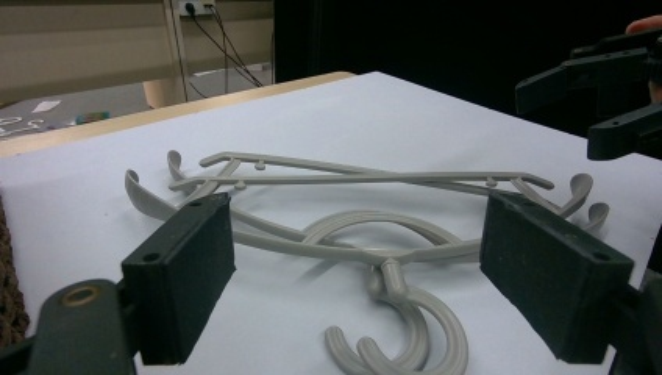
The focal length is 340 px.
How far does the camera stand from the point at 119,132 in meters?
0.412

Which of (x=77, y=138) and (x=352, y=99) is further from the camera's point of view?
(x=352, y=99)

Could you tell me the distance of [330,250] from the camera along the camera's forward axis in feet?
0.787

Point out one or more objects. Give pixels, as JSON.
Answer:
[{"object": "hangers", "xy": [367, 235]}]

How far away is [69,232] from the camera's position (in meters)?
0.266

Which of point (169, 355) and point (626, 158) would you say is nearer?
point (169, 355)

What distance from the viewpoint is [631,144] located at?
0.187 meters

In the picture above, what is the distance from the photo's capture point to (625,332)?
6.2 centimetres

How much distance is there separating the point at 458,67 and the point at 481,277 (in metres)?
0.934

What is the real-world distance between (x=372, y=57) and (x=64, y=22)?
1.162 meters

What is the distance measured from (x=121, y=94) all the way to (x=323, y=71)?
147.6cm

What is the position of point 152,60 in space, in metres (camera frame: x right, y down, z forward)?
(-0.798, -0.570, 1.512)

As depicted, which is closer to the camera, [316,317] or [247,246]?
[316,317]

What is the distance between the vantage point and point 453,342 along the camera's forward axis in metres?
0.190

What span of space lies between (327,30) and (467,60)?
0.652 metres

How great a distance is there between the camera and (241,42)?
1718 mm

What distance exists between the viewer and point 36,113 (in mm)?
1876

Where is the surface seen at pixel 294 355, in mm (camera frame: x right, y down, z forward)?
(-21, 99, 197)
